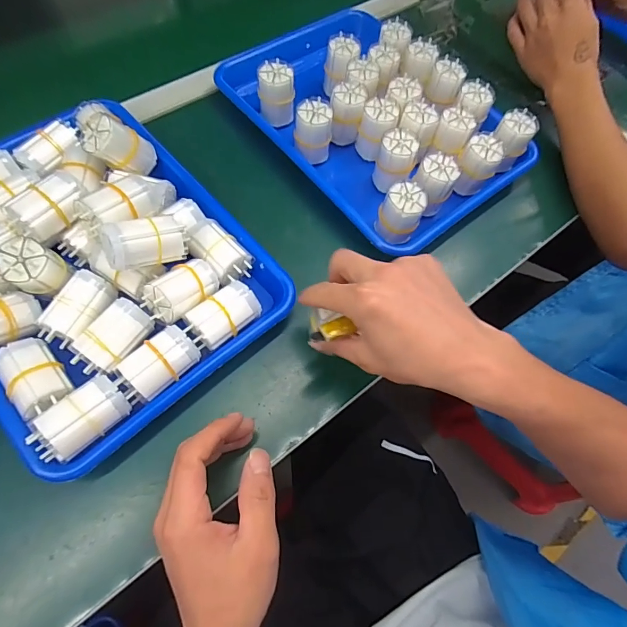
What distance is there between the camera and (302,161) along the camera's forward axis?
0.427 metres

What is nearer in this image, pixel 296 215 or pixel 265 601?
pixel 265 601

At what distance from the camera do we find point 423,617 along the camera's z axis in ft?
1.216

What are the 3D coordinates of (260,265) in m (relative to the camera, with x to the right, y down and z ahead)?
(-0.050, -0.045, 0.378)

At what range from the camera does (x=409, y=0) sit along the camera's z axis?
2.057ft

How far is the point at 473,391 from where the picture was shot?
0.855 feet

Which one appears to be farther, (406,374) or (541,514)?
(541,514)

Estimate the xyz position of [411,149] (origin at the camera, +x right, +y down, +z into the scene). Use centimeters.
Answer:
(9.7, -16.3, 39.9)

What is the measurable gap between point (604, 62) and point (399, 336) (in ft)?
2.069

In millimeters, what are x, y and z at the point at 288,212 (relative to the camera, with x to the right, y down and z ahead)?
(-27, -109, 432)

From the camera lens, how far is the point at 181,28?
0.811 m

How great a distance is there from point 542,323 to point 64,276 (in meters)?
0.615

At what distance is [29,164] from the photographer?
390mm

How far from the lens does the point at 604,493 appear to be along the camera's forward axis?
29.1cm

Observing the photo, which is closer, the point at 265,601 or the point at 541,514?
the point at 265,601

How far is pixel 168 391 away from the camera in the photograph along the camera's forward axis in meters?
0.323

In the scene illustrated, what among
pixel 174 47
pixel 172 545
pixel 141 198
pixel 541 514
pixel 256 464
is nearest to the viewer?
pixel 172 545

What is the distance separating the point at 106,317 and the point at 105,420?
0.270 ft

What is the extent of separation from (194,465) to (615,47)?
796 millimetres

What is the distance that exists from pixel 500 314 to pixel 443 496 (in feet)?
1.422

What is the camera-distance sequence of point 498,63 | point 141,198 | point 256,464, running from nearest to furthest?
point 256,464, point 141,198, point 498,63

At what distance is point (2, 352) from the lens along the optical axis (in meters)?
0.309

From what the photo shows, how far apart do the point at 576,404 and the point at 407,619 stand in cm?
25.6
